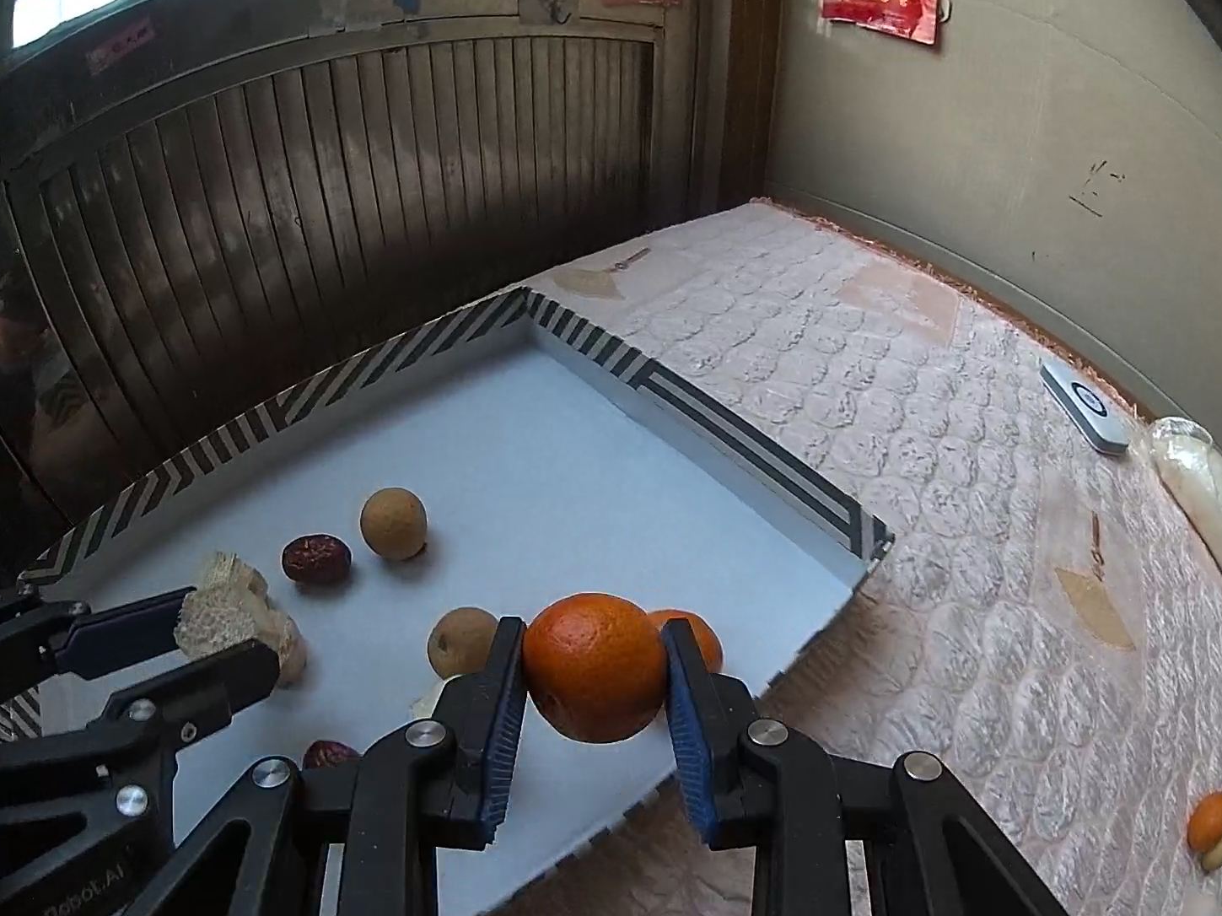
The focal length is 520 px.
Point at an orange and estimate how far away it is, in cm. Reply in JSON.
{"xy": [596, 678], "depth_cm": 9.8}
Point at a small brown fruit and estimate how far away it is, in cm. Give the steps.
Pixel: (395, 514)
Opposite edges: (393, 487), (393, 560)
Span in pixels = 560 − 487 = 73 px
Real span ≈ 2.7 cm
Depth = focal length × real span / span in pixels = 520 × 2.7 / 73 = 19.2 cm
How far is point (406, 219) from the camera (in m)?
0.372
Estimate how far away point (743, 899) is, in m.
0.116
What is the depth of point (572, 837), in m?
0.130
